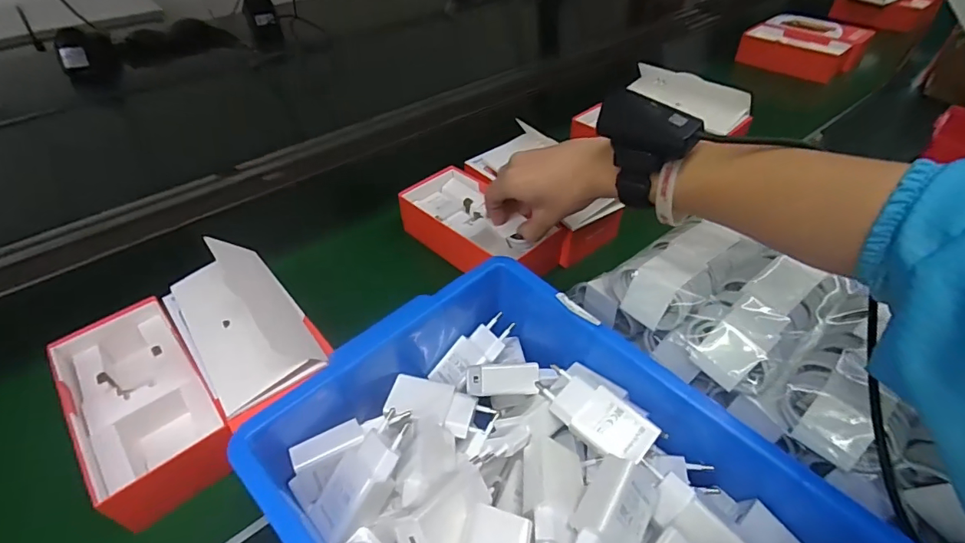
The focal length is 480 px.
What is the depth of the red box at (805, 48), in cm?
92.5
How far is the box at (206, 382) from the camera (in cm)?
39.4
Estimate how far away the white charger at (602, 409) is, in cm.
32.0
